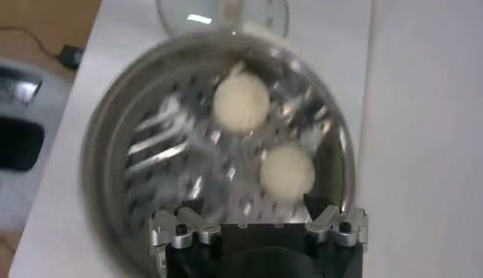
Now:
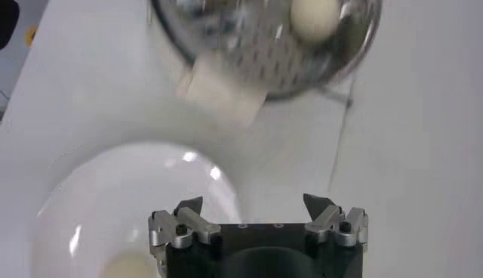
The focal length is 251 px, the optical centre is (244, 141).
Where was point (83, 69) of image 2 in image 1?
[71, 243]
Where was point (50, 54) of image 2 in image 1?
[40, 235]
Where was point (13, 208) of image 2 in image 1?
out of view
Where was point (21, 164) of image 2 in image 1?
out of view
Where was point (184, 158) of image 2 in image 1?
out of view
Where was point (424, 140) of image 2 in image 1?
[457, 235]
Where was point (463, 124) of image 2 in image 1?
out of view
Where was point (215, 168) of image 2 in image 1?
out of view
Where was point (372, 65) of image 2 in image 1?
[376, 166]
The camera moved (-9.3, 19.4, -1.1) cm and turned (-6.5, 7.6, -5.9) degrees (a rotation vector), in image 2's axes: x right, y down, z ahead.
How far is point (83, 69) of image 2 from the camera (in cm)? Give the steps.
Match in image 1: (71, 243)
Lens distortion: small
Corrected for the turn = (71, 243) rotated by (6.5, -7.6, 5.9) degrees = (15, 199)
Parallax in y = 199 - 69 = 130 px
Pixels from centre = 199 - 141 = 58 px
Depth = (focal length · move down - pixels from centre · move ahead) / parallax = (251 · 19.4 - 58 · (-1.1)) / 130 = (4869.4 - (-63.8)) / 130 = 4933.2 / 130 = 37.9 cm
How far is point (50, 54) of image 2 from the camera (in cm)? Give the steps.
Match in image 1: (40, 235)
Lens distortion: small
Corrected for the turn = (40, 235) rotated by (6.5, -7.6, 5.9) degrees = (-22, 189)
Parallax in y = 189 - 54 = 135 px
Pixels from centre = 189 - 141 = 48 px
Depth = (focal length · move down - pixels from centre · move ahead) / parallax = (251 · 19.4 - 48 · (-1.1)) / 135 = (4869.4 - (-52.8)) / 135 = 4922.2 / 135 = 36.5 cm
